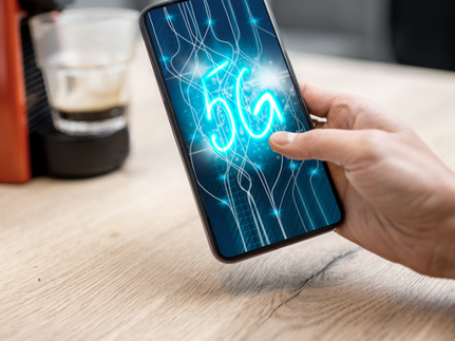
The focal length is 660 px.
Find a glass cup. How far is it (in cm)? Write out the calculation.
Position in the image: (86, 67)
Edges: (81, 10), (90, 134)
Apparent size = √((90 - 81)² + (134 - 10)²) = 124 px
Real size ≈ 8.9 cm
Distance from the camera = focal length × real size / apparent size = 660 × 8.9 / 124 = 47.4 cm
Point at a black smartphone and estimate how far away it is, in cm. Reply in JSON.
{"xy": [237, 120], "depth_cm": 37.1}
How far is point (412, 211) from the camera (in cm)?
33.0
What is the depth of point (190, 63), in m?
0.369
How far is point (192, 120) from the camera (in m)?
0.363
